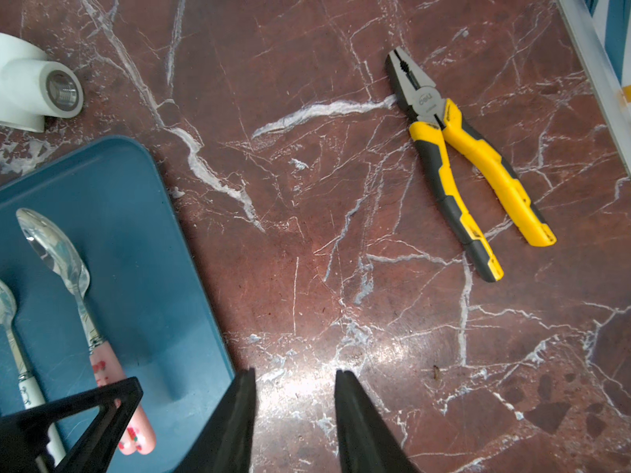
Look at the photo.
The distance between the camera and the white pipe elbow at pixel (23,85) comes out to 17.8 cm.
The camera sees the point at (53,29) at a depth of 21.3 cm.
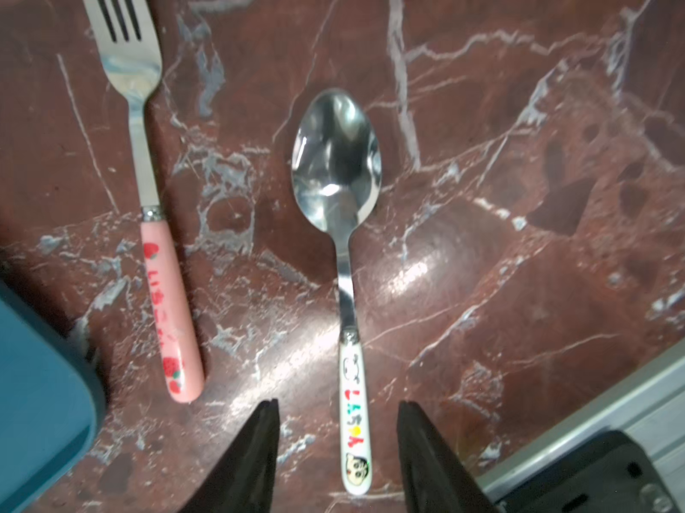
The distance between the camera and the point at (388,139) comes out to 12.7 cm.
The camera sees the pink fork at pixel (169,302) at a depth of 12.4 cm.
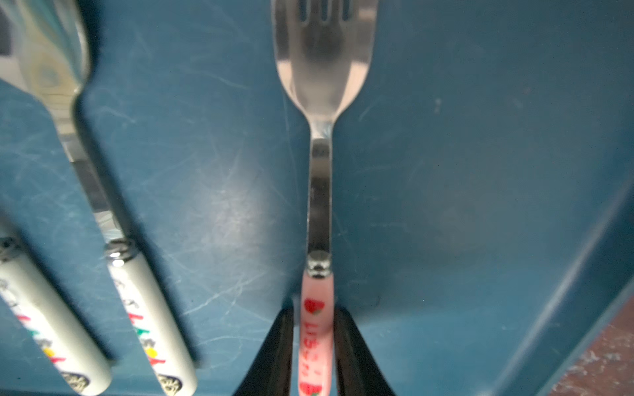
The distance between the camera and the blue plastic tray at pixel (223,213) comes out to 7.6 cm.
The camera sees the pink-handled steel fork at pixel (320,192) at a depth of 6.7 cm.
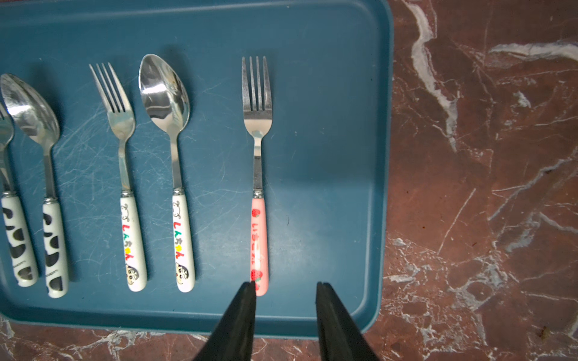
The distance between the camera and the cartoon-handled fork at pixel (126,174) comes out to 17.6 cm.
The camera sees the point at (285,42) at a depth of 16.1 cm.
